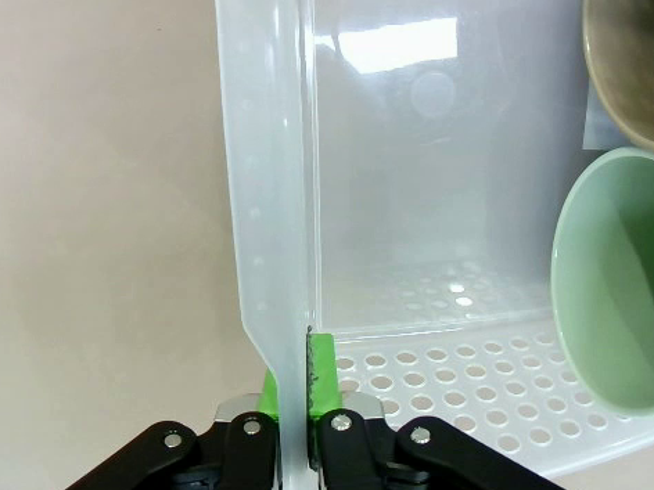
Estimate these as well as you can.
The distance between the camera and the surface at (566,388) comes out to 19 centimetres.
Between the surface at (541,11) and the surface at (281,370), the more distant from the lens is the surface at (541,11).
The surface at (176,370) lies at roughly 23 centimetres from the camera.
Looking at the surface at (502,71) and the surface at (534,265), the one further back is the surface at (534,265).
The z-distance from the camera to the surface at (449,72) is 18 centimetres.
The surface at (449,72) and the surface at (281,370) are 13 centimetres apart.
